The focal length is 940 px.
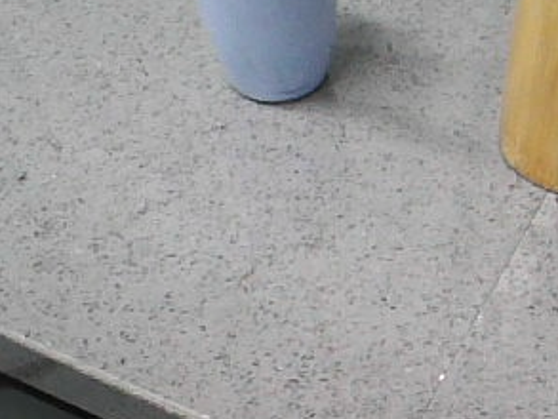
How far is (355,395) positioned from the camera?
37.2cm

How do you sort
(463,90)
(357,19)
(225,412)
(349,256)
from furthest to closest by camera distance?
(357,19) → (463,90) → (349,256) → (225,412)

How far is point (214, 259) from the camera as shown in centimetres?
42.9

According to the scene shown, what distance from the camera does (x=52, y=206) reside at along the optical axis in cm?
46.2

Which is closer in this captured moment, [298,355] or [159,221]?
[298,355]

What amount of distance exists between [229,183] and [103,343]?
10.4 centimetres

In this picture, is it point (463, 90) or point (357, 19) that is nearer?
point (463, 90)

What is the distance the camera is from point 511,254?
1.363 feet

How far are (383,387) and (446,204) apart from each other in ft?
0.351

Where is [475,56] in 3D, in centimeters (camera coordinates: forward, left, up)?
(51.6, -10.8, 8.4)

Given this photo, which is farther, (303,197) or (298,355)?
(303,197)

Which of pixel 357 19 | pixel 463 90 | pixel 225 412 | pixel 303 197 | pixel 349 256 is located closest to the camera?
pixel 225 412

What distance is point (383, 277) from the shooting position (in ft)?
1.354

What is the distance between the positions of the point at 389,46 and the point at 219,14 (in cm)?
11.1

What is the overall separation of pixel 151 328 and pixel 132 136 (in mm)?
126

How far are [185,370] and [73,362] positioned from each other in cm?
4.7

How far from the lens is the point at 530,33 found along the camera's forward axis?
0.392 meters

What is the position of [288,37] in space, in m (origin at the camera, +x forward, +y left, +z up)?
(0.464, -0.005, 0.083)

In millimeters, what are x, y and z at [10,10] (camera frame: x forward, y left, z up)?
(579, 153, 114)

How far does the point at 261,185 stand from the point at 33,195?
0.357ft

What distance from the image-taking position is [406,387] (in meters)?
0.371

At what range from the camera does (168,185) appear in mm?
465

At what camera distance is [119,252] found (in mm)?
437
